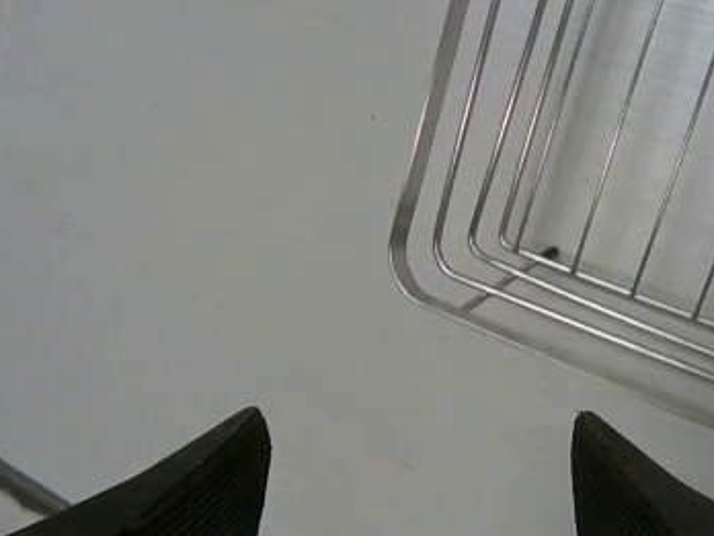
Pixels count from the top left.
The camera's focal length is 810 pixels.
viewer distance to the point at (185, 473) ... 0.110 m.
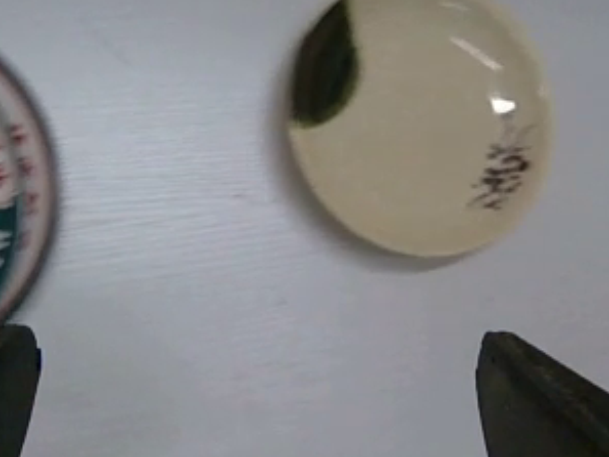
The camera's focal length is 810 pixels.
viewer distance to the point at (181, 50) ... 0.427 m.
